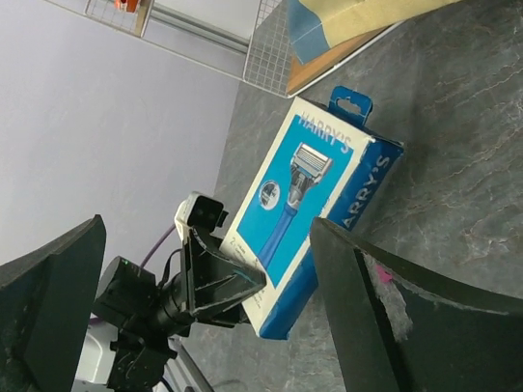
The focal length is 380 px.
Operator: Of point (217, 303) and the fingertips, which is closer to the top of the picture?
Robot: The fingertips.
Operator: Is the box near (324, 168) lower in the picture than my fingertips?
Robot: No.
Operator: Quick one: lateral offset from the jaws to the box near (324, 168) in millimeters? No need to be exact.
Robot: 92 mm right.
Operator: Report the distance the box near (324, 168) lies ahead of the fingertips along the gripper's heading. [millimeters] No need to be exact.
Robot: Approximately 117 mm.
